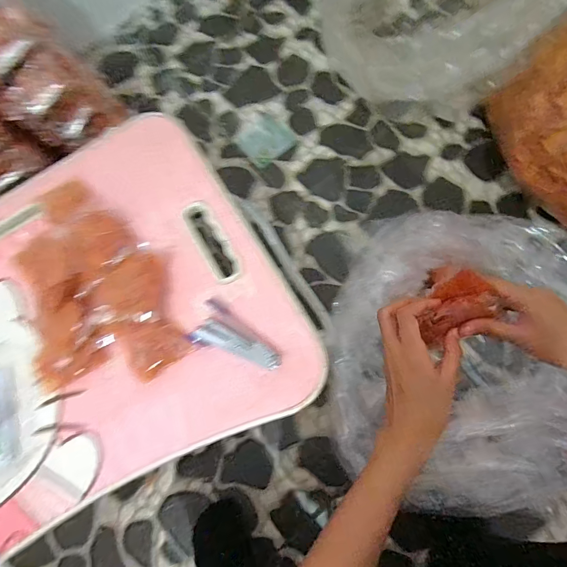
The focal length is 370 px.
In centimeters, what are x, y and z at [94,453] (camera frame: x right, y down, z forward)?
(-18.6, 16.7, 36.0)

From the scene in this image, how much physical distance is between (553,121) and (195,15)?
2.317ft

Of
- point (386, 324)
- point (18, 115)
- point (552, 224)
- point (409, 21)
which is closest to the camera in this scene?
point (386, 324)

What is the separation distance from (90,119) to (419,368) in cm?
61.4

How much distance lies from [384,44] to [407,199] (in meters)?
0.238

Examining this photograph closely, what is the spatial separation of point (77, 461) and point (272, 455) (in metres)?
0.289

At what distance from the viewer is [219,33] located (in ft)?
2.483

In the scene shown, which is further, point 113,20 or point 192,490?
point 113,20

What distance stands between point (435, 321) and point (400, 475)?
0.444ft

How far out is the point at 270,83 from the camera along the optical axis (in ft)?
2.362

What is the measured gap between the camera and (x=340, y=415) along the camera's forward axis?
0.555 m

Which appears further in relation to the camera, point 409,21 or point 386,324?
point 409,21

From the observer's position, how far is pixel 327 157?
26.59 inches

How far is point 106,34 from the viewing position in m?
0.751

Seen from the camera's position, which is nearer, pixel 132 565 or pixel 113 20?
pixel 132 565

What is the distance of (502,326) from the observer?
0.332m

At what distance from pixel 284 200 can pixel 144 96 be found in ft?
1.170

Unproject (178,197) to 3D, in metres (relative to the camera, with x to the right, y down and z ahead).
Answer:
(-0.119, -0.097, 0.416)

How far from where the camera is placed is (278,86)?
71.7 centimetres

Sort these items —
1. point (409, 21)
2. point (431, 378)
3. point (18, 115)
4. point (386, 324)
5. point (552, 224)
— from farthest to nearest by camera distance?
1. point (409, 21)
2. point (552, 224)
3. point (18, 115)
4. point (386, 324)
5. point (431, 378)

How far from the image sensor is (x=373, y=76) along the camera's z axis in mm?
552

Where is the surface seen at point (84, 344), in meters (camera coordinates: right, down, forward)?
(-0.197, 0.061, 0.363)

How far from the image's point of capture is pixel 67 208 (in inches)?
15.84
